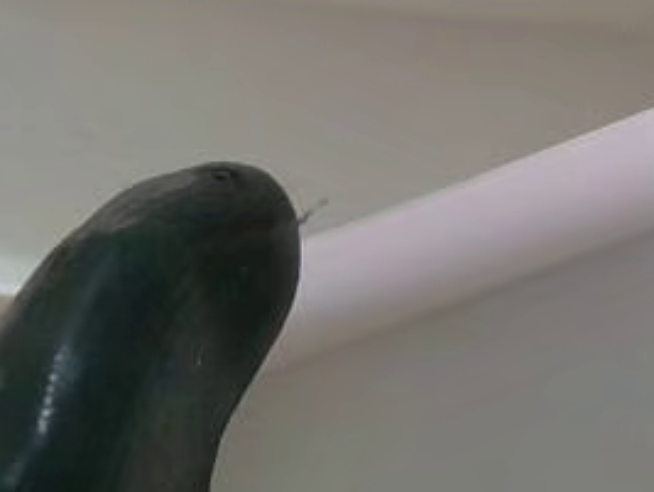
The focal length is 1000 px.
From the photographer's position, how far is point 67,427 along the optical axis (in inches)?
2.50

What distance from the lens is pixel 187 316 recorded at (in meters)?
0.08

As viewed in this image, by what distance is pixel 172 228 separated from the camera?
81 millimetres

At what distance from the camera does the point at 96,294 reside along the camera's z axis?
0.232 ft

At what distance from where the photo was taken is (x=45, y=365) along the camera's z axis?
66 mm

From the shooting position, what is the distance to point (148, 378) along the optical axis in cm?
6.9

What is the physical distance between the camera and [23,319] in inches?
2.76

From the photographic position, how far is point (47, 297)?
0.233 feet

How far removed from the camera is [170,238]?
0.08m
